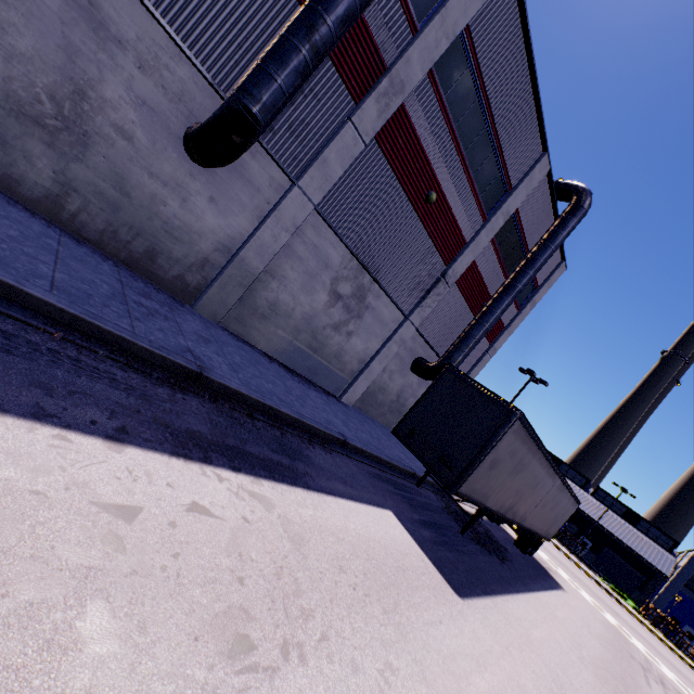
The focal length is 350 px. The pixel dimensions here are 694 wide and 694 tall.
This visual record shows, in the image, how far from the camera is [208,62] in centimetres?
818

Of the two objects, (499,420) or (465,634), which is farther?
(499,420)

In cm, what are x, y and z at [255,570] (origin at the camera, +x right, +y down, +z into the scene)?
(-97, 236, 366)

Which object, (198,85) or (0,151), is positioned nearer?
(0,151)

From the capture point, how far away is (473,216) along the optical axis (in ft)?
51.2

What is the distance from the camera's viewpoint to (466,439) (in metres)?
9.54

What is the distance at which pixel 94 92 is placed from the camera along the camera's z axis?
740 cm

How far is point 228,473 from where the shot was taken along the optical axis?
4.87 m

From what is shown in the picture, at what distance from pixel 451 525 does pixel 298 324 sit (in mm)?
8851

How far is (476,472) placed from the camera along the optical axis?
934cm

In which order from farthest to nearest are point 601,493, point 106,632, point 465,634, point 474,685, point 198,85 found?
point 601,493 → point 198,85 → point 465,634 → point 474,685 → point 106,632

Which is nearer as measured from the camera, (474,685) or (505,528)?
(474,685)

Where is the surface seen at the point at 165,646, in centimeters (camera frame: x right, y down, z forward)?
(-128, 211, 245)

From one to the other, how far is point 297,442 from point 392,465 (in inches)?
222

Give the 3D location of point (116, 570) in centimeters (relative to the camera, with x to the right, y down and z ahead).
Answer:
(-176, 171, 265)

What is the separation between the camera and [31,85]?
688 cm

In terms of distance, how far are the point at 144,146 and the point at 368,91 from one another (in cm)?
661

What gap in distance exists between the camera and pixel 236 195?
986cm

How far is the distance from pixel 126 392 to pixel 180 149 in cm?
686

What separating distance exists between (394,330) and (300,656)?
45.2ft

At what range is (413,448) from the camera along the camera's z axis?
406 inches

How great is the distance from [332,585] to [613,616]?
28.3 metres

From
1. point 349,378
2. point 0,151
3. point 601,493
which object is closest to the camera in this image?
point 0,151
